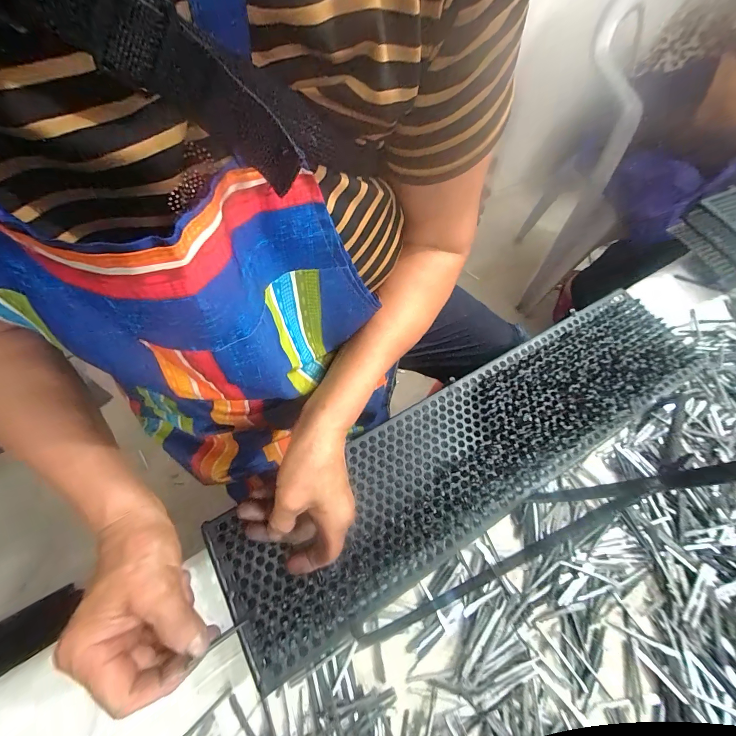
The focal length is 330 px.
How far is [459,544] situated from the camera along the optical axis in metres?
0.320

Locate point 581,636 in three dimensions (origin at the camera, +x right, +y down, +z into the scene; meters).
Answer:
(0.223, 0.281, 0.345)

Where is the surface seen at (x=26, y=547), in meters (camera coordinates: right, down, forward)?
(-0.931, 0.490, 0.900)

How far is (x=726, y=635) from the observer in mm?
344

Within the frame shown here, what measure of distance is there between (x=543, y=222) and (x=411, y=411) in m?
1.297

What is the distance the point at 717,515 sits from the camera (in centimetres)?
38.6

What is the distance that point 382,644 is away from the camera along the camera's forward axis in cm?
33.8

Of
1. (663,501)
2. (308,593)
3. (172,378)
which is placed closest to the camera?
(172,378)

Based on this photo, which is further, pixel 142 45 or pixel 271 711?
pixel 271 711

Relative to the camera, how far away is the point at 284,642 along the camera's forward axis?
0.913 feet

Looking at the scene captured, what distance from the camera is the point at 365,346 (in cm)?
29.1

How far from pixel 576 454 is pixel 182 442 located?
1.537 feet

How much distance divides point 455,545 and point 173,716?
0.306 metres

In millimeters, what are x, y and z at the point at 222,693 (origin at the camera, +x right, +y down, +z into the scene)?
(-139, 312, 317)

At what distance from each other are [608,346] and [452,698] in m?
0.426

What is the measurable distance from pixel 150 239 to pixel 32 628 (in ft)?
2.734

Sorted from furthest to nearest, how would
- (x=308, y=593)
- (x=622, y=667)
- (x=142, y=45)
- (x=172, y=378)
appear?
(x=622, y=667)
(x=308, y=593)
(x=172, y=378)
(x=142, y=45)

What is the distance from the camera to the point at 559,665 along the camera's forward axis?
1.099 feet

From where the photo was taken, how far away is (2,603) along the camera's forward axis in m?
0.816

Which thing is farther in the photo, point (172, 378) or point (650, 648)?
point (650, 648)

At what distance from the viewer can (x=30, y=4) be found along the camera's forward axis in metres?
0.097

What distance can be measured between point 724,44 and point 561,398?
881mm

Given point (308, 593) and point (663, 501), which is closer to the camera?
point (308, 593)
